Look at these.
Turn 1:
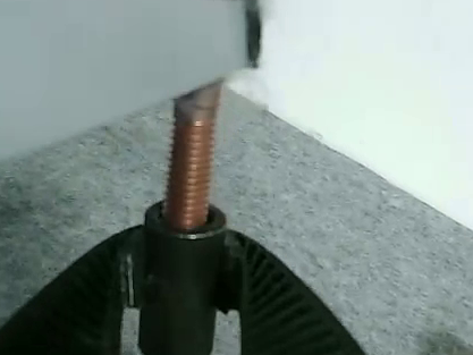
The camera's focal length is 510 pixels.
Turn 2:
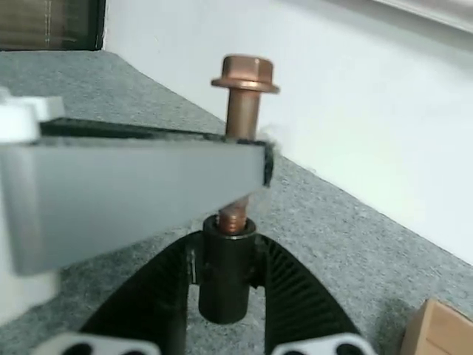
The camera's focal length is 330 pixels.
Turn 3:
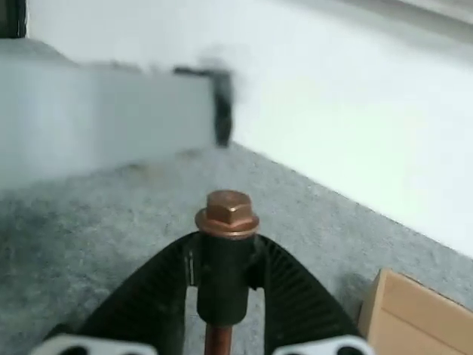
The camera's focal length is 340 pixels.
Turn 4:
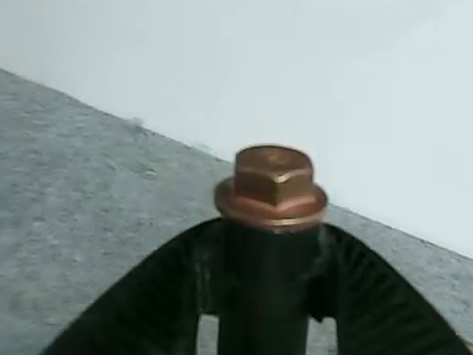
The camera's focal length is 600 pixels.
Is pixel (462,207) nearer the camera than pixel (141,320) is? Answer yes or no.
No

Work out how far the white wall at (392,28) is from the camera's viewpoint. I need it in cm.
Its depth is about 43.6 cm.

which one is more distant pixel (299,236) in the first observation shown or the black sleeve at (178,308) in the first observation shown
It's pixel (299,236) in the first observation shown.

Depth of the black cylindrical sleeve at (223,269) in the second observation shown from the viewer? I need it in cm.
Roughly 12.0 cm from the viewpoint.

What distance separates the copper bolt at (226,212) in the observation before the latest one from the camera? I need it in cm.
10.2 cm, roughly.

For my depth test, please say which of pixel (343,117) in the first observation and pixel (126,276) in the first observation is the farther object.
Pixel (343,117) in the first observation is the more distant one.

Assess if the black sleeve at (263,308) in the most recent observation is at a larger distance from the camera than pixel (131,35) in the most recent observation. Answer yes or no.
No

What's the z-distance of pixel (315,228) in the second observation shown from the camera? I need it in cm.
Maybe 40.2 cm.

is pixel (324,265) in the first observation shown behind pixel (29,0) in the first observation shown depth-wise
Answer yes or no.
Yes

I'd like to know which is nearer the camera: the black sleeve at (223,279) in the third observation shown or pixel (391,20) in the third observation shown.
That would be the black sleeve at (223,279) in the third observation shown.

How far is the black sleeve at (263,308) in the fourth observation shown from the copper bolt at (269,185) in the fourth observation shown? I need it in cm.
Just about 2.4 cm.

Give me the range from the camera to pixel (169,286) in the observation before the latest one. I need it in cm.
The camera is 9.1 cm from pixel (169,286) in the observation before the latest one.

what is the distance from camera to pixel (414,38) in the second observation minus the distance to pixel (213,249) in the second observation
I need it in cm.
27.7 cm more distance.

